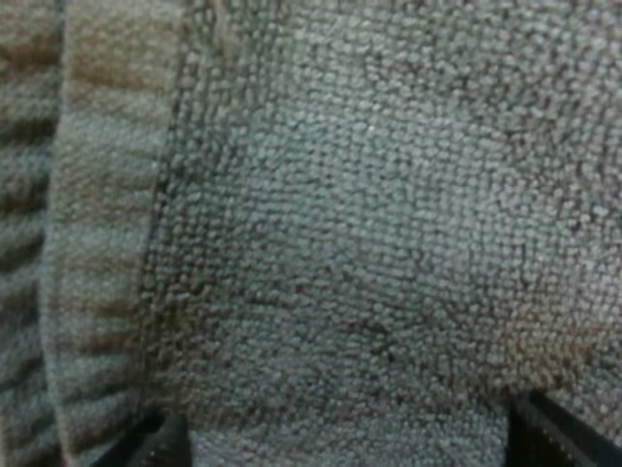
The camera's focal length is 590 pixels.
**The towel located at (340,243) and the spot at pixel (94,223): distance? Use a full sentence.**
The Euclidean distance from the towel located at (340,243) to the spot at pixel (94,223) measures 1.5 inches.

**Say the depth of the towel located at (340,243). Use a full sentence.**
The scene depth at the towel located at (340,243) is 3.7 inches.

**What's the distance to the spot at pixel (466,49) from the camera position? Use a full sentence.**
The spot at pixel (466,49) lies at roughly 3.5 inches from the camera.

